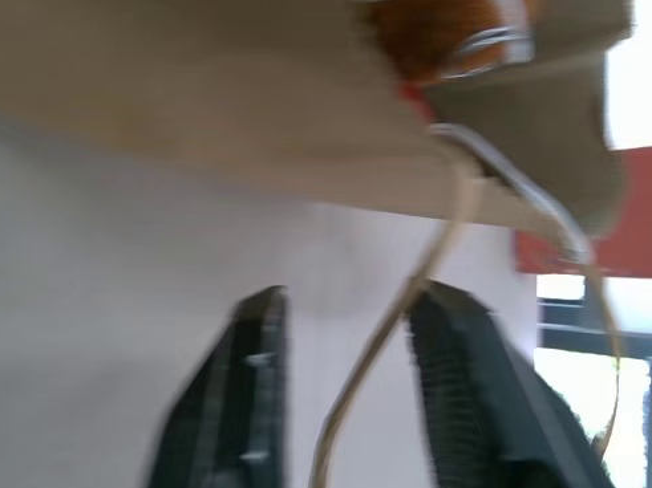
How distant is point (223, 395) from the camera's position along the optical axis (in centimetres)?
6.7

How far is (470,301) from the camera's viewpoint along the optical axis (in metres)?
0.09

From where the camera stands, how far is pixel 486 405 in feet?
0.22

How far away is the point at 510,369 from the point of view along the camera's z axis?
0.07m

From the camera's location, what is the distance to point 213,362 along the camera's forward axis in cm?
7.3

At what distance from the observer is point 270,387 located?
6.9 centimetres

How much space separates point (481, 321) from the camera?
79mm

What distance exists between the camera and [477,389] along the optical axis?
0.223 feet
